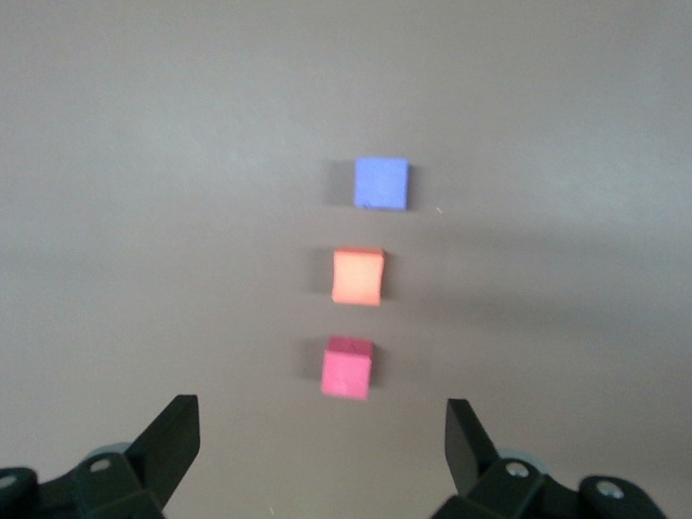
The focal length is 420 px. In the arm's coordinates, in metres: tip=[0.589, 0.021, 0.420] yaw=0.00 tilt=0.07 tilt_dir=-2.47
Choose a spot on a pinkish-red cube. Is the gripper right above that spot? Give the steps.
Pinkish-red cube: at (348, 369)
Going straight down, the gripper lands at: (358, 273)
Error right in the image ≈ -0.015 m
Error up in the image ≈ -0.127 m
Image right, in the arm's axes = (cos(yaw), sin(yaw)) = (cos(0.00), sin(0.00)) = (1.000, 0.000)
Image up, in the arm's axes = (-sin(yaw), cos(yaw)) = (0.000, 1.000)
Move = error right · image right + error up · image up = -0.015 · (1.000, 0.000) + (-0.127) · (0.000, 1.000) = (-0.015, -0.127) m
Target = tip + move = (0.589, 0.021) + (-0.015, -0.127) = (0.574, -0.106) m
Length of the move = √((-0.015)² + (-0.127)²) = 0.128 m
Lined up (within 0.02 m)? 0.128 ≥ 0.02, so no
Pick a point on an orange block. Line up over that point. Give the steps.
Orange block: at (359, 276)
Going straight down, the gripper lands at: (358, 273)
Error right in the image ≈ 0.001 m
Error up in the image ≈ -0.004 m
Image right, in the arm's axes = (cos(yaw), sin(yaw)) = (cos(0.00), sin(0.00)) = (1.000, 0.000)
Image up, in the arm's axes = (-sin(yaw), cos(yaw)) = (0.000, 1.000)
Move = error right · image right + error up · image up = 0.001 · (1.000, 0.000) + (-0.004) · (0.000, 1.000) = (0.001, -0.004) m
Target = tip + move = (0.589, 0.021) + (0.001, -0.004) = (0.590, 0.017) m
Length of the move = √(0.001² + (-0.004)²) = 0.004 m
Lined up already (within 0.02 m)? 0.004 < 0.02, so yes
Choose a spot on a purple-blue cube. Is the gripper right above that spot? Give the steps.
Purple-blue cube: at (382, 184)
Going straight down, the gripper lands at: (358, 273)
Error right in the image ≈ 0.030 m
Error up in the image ≈ 0.110 m
Image right, in the arm's axes = (cos(yaw), sin(yaw)) = (cos(0.00), sin(0.00)) = (1.000, 0.000)
Image up, in the arm's axes = (-sin(yaw), cos(yaw)) = (0.000, 1.000)
Move = error right · image right + error up · image up = 0.030 · (1.000, 0.000) + 0.110 · (0.000, 1.000) = (0.030, 0.110) m
Target = tip + move = (0.589, 0.021) + (0.030, 0.110) = (0.619, 0.131) m
Length of the move = √(0.030² + 0.110²) = 0.114 m
Lined up (within 0.02 m)? 0.114 ≥ 0.02, so no
